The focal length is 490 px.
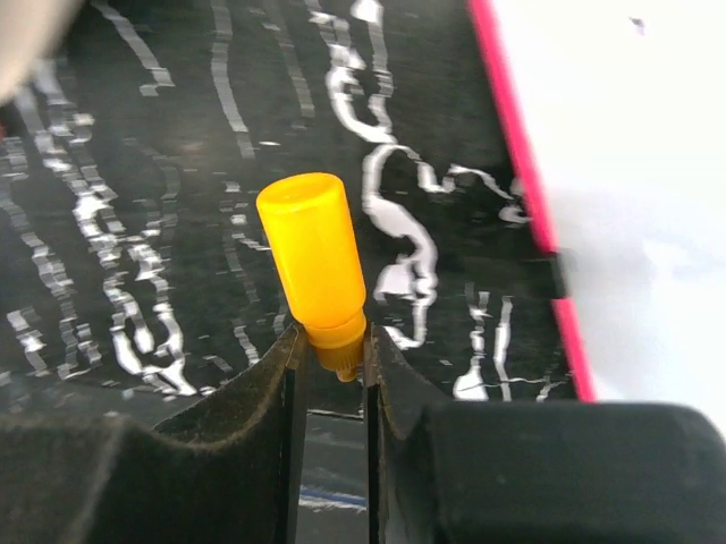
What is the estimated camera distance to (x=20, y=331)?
0.271 meters

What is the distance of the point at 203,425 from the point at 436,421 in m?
0.050

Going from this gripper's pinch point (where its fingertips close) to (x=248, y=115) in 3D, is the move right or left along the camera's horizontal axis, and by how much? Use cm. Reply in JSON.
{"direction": "left", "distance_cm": 3.3}

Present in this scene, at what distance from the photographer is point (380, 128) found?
0.557ft

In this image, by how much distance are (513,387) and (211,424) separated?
0.165 m

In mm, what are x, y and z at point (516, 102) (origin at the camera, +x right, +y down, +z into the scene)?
(38, -42, 121)

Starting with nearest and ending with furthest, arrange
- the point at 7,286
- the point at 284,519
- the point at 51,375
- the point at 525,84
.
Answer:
the point at 284,519 → the point at 525,84 → the point at 7,286 → the point at 51,375

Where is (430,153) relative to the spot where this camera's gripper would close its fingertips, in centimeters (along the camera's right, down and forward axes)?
(3.1, -6.0, 2.1)

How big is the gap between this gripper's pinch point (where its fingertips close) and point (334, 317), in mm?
24

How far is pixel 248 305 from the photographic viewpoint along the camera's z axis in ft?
0.731

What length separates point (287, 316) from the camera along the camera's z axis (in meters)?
0.221

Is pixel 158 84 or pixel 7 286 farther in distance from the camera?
pixel 7 286

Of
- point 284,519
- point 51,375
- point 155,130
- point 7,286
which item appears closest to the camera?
point 284,519

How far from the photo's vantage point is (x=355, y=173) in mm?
180

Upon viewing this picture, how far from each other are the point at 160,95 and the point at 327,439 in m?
0.178

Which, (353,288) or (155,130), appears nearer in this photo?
(353,288)

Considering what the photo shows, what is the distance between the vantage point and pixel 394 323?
0.684ft

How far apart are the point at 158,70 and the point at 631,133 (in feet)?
0.517

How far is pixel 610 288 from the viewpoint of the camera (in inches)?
5.09

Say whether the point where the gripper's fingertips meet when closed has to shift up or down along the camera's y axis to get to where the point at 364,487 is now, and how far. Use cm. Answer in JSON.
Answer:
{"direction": "down", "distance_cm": 9.8}

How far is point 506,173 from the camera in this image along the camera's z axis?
0.549ft

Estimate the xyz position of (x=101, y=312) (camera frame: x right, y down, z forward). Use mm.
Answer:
(-133, 20, 248)

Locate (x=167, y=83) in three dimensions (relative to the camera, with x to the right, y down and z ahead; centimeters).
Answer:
(-7.2, -6.9, 18.0)

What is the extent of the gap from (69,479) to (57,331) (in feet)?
0.907

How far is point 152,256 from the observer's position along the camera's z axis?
0.222 metres

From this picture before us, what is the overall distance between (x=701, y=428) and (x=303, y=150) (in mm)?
163

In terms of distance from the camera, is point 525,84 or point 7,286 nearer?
point 525,84
